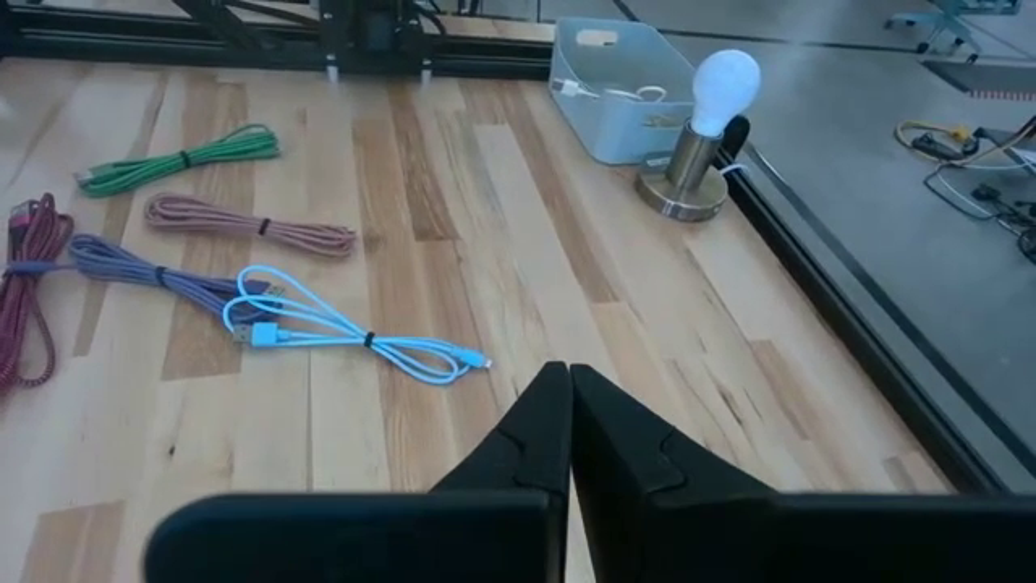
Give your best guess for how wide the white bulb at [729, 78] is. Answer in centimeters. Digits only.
5.6

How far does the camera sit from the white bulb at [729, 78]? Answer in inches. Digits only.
18.5

